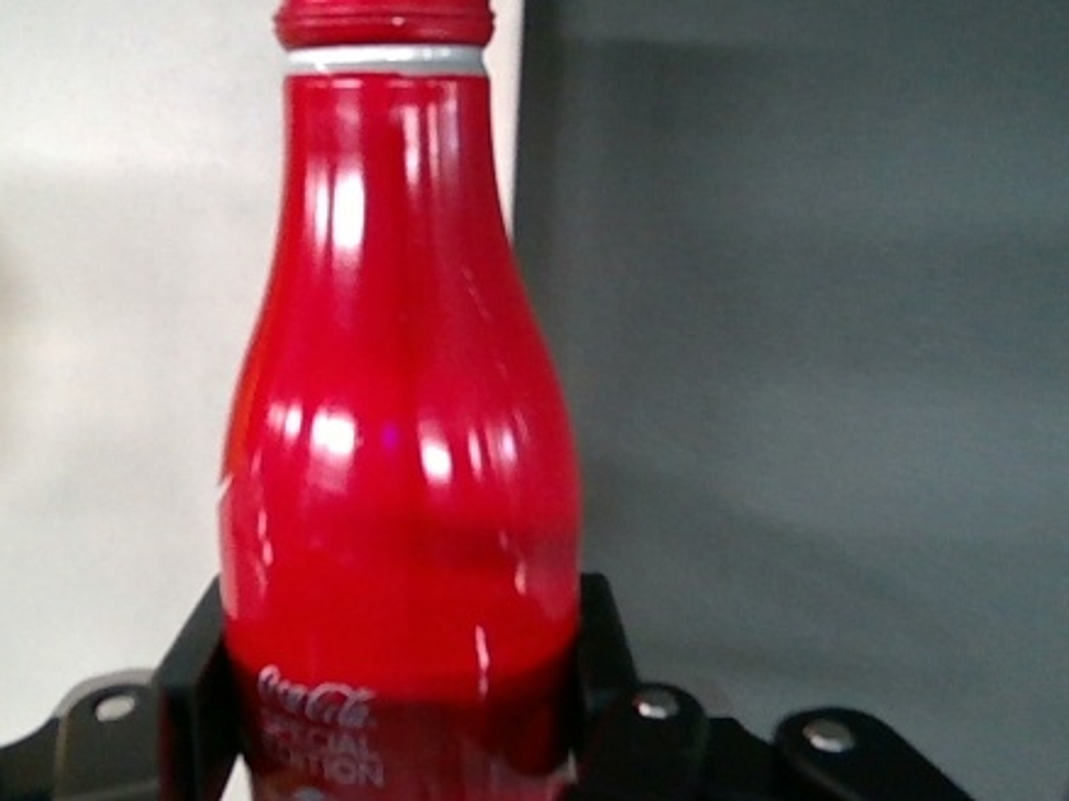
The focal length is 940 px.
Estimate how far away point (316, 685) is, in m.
0.107
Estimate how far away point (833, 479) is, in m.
0.206
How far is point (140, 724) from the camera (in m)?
0.105
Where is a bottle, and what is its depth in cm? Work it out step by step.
Pixel: (401, 504)
Endpoints: (237, 388), (557, 388)
Size in pixels = 557 - 237 = 320 px
True size ≈ 3.8 cm
Depth = focal length × true size / size in pixels = 940 × 3.8 / 320 = 11.2 cm
